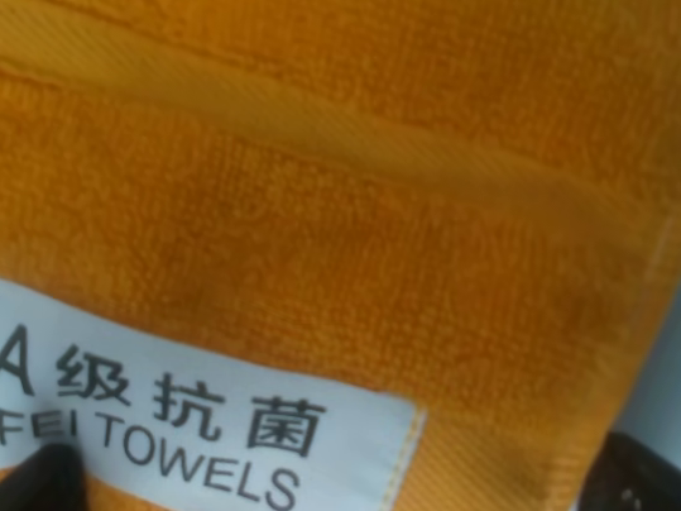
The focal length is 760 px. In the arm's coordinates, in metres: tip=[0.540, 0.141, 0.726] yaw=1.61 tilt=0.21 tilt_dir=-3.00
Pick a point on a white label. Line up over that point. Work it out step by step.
White label: at (145, 431)
Spot straight below the gripper: (323, 469)
Error right in the image ≈ -0.023 m
Error up in the image ≈ 0.014 m
Image right, in the arm's axes = (cos(yaw), sin(yaw)) = (cos(1.61), sin(1.61)) = (-0.039, 0.999)
Image up, in the arm's axes = (-sin(yaw), cos(yaw)) = (-0.999, -0.039)
Move = error right · image right + error up · image up = -0.023 · (-0.039, 0.999) + 0.014 · (-0.999, -0.039) = (-0.013, -0.024) m
Goal = tip + move = (0.540, 0.141) + (-0.013, -0.024) = (0.527, 0.117) m
Length of the move = √((-0.013)² + (-0.024)²) = 0.027 m
Already lined up (within 0.02 m)? 0.027 ≥ 0.02, so no
